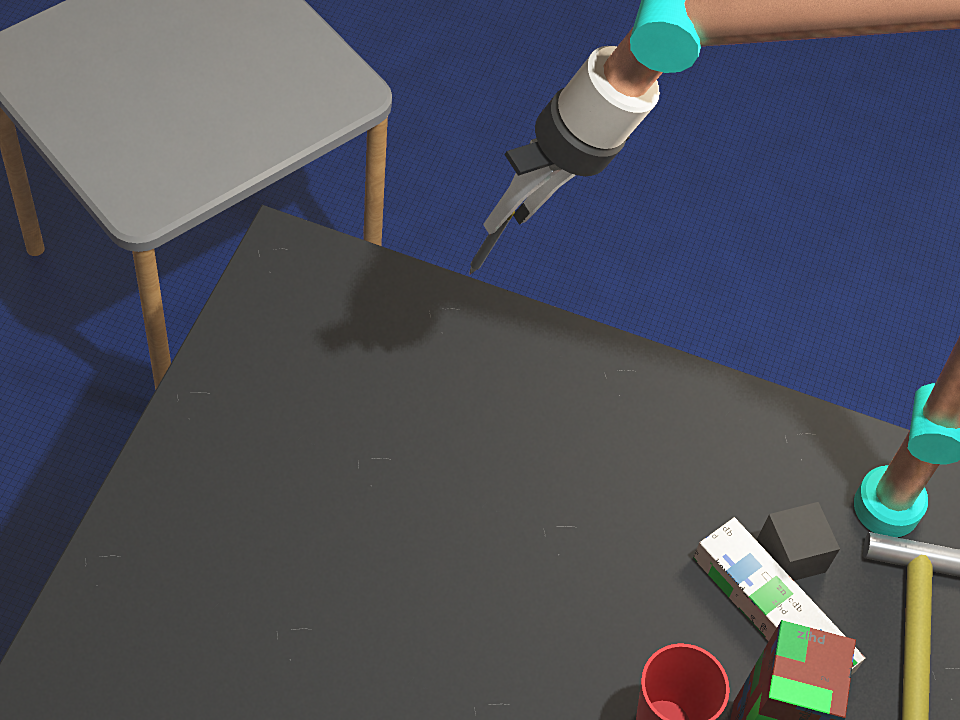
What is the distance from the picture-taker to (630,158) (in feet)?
9.171

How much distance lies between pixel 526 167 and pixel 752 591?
515mm

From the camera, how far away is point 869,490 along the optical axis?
5.470ft

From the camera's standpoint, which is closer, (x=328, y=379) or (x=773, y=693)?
(x=773, y=693)

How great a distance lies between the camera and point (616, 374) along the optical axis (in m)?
1.760

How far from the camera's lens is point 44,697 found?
1.517m

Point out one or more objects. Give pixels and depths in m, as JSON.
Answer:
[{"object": "pen", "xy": [487, 247], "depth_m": 1.497}, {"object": "cube", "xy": [799, 541], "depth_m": 1.607}]

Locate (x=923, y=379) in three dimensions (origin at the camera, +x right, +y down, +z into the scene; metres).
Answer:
(0.707, 0.031, 2.598)

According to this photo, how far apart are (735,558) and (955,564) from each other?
0.750 feet

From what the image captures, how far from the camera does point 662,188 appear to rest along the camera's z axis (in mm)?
2765

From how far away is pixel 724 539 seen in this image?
1.622 meters

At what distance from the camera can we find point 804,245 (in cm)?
272.4

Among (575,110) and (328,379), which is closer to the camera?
(575,110)

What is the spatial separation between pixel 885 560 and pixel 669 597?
226mm

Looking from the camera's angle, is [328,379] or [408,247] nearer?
[328,379]

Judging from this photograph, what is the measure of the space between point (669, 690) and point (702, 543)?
0.513ft

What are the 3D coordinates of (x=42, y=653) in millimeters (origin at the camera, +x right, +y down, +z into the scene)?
(-414, 277, 1539)

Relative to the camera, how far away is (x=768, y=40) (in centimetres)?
121.0
